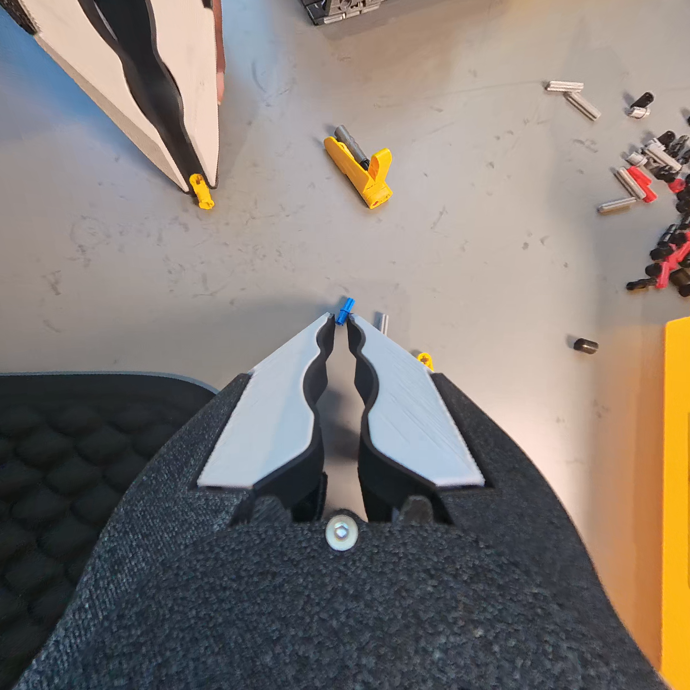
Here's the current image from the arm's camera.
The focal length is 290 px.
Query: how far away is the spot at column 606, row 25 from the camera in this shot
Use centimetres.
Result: 20.0 centimetres
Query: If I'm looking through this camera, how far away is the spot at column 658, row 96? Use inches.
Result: 7.7 inches
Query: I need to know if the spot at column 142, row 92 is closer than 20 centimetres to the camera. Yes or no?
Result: Yes
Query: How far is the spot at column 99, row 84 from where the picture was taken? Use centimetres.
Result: 11.6 centimetres
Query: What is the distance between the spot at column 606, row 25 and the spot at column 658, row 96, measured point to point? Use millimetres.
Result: 61 millimetres
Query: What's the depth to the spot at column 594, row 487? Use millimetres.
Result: 158 millimetres
